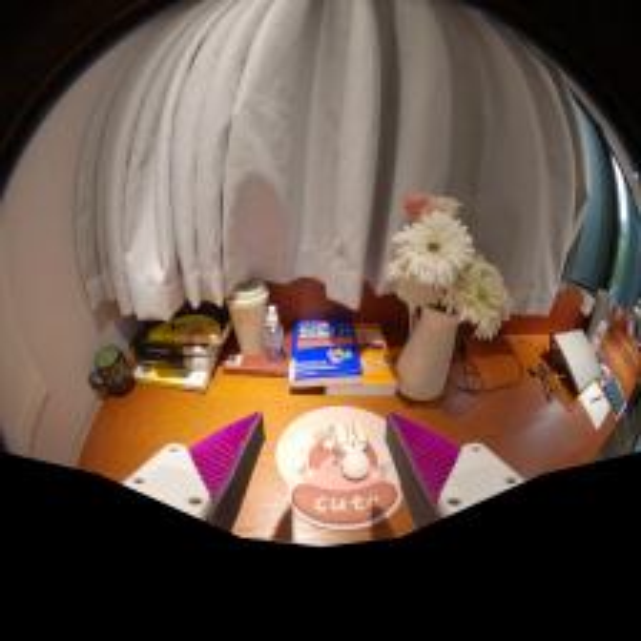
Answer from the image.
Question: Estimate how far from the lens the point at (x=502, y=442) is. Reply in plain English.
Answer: The distance from the camera to the point at (x=502, y=442) is 399mm.

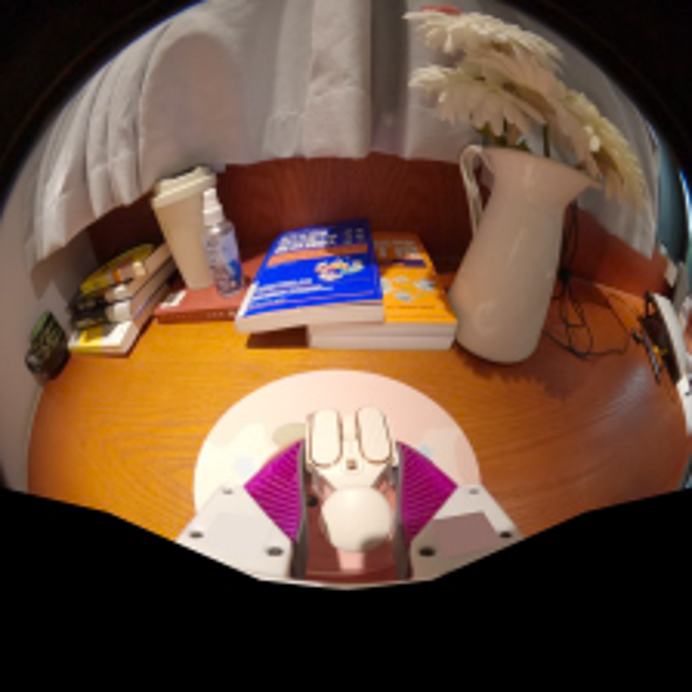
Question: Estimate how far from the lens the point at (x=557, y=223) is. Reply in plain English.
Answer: The distance from the camera to the point at (x=557, y=223) is 171mm.

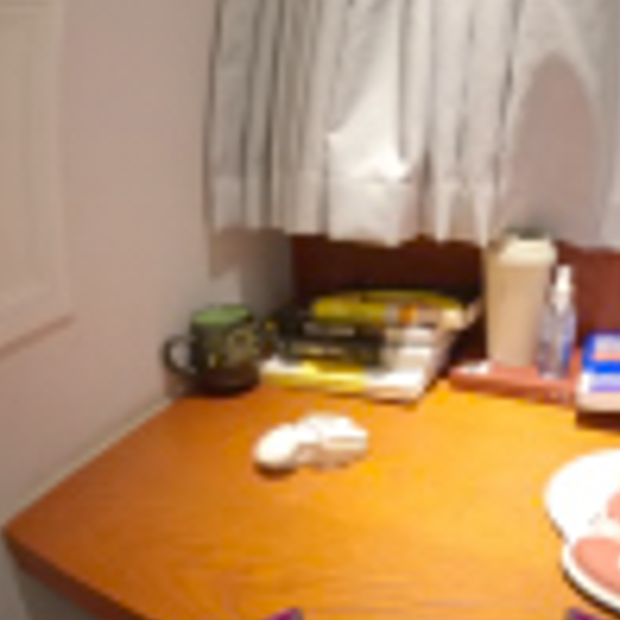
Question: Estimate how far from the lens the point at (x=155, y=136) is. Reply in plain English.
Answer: The distance from the camera to the point at (x=155, y=136) is 553mm.

